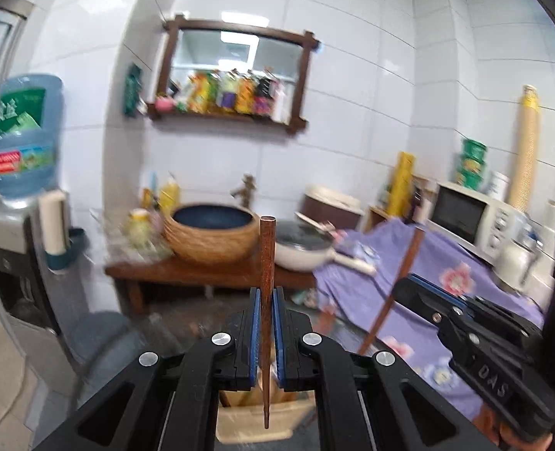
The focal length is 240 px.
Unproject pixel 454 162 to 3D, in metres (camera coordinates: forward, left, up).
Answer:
(0.933, -0.908, 0.326)

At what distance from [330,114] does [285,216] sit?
23.70 inches

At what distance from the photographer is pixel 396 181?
3.859 feet

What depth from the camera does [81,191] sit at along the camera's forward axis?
61.5 centimetres

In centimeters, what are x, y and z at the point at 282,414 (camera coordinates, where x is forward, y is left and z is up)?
(24.5, -1.0, -25.5)

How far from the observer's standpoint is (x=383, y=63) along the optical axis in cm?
106.1

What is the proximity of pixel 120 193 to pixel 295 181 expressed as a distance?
83.8cm

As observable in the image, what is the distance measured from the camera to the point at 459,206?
32.59 inches

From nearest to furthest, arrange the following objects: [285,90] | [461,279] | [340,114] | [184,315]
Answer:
[184,315], [461,279], [285,90], [340,114]

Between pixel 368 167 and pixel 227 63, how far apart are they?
946mm

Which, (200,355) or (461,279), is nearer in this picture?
(200,355)

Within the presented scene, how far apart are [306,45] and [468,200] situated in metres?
1.047

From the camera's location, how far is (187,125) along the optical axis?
3.262 feet

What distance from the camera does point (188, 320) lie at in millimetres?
552

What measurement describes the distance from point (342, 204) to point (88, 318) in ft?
4.054

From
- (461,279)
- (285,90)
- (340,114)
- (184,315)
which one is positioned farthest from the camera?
(340,114)

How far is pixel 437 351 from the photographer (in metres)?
0.598

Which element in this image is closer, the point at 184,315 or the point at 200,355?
the point at 200,355

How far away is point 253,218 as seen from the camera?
3.169 ft

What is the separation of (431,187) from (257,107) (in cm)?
94.8

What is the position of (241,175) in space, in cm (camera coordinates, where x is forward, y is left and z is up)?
(113.9, 17.6, 24.6)

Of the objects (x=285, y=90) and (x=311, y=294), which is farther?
(x=285, y=90)

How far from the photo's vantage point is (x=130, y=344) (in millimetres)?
418
